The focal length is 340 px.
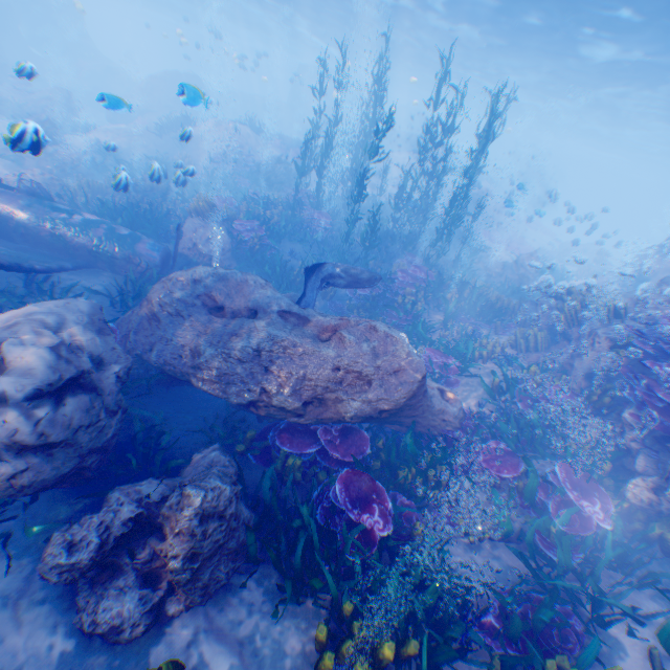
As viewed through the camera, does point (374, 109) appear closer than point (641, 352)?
No

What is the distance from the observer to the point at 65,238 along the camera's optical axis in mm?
9086

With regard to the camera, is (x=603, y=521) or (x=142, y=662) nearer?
(x=142, y=662)

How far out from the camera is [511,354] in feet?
31.9

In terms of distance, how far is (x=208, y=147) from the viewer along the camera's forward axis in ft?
70.8

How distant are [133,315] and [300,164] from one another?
24146mm

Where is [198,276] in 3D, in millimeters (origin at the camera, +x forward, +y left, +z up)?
(6887, 2808, 1194)

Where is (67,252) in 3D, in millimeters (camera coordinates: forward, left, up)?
(9242, 7379, 2267)

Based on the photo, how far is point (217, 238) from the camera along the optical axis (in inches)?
452

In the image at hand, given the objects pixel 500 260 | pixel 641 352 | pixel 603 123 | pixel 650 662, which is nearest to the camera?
pixel 650 662

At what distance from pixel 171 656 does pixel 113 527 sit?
1519mm

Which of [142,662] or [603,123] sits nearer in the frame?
[142,662]

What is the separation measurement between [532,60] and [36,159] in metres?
32.2

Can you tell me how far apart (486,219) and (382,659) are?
35497mm

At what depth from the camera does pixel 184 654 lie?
145 inches

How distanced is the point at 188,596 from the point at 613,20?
89.2 ft

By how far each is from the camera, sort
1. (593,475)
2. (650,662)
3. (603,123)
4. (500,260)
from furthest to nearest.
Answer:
(603,123) → (500,260) → (593,475) → (650,662)

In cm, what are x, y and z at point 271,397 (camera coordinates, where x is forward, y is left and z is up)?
(592, 112, -110)

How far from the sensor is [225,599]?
4.14 metres

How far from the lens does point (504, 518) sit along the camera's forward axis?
504 centimetres

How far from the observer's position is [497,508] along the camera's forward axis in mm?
5062

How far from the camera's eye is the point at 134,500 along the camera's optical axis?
4.12 m

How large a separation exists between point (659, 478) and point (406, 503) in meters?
3.92
